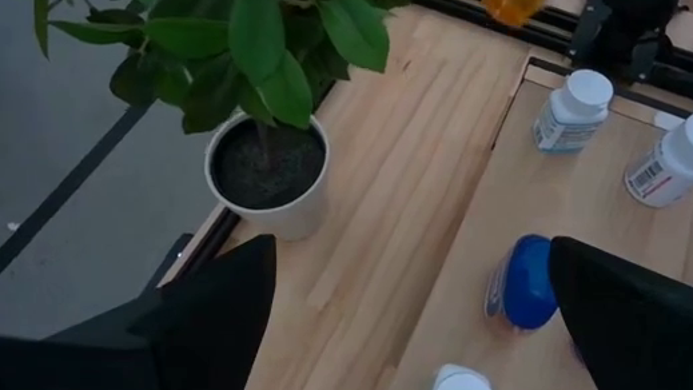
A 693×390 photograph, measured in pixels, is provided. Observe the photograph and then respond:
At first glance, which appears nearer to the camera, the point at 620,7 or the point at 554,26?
the point at 620,7

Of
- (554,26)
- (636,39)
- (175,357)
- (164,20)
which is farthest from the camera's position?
(554,26)

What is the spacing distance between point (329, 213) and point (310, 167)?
0.12 meters

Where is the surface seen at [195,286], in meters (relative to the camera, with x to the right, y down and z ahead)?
(-0.026, 0.016, 0.078)

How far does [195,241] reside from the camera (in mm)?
566

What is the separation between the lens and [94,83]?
1.84 meters

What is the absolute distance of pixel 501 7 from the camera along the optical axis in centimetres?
31.7

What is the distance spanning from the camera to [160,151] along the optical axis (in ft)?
5.48

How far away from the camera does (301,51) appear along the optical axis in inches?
8.92

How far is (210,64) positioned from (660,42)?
0.70m

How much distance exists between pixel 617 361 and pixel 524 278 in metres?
0.22

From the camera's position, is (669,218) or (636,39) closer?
(669,218)

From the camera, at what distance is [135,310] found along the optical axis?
0.229 feet

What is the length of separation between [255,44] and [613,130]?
1.301ft

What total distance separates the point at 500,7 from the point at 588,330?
294 millimetres

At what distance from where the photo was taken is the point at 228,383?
0.08m

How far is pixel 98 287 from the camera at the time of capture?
1469 millimetres

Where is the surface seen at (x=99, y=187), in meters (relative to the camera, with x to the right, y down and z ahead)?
(-0.888, -0.028, 1.628)

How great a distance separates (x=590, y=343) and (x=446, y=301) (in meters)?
0.29

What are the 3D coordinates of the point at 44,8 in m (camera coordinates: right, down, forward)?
(-0.160, -0.099, 0.239)

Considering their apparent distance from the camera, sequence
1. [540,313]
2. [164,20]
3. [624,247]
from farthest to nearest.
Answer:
1. [624,247]
2. [540,313]
3. [164,20]

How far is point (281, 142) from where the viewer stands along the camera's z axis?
492 millimetres

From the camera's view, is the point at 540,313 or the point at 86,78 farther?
the point at 86,78
